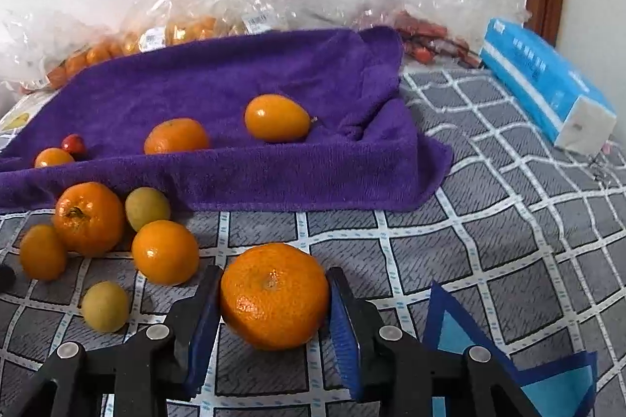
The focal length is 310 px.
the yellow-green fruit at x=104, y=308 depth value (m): 0.12
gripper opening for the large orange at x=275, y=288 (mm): 36
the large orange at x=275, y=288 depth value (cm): 9
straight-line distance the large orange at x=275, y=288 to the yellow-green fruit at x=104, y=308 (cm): 8
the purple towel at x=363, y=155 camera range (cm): 14
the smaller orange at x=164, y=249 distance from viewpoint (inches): 5
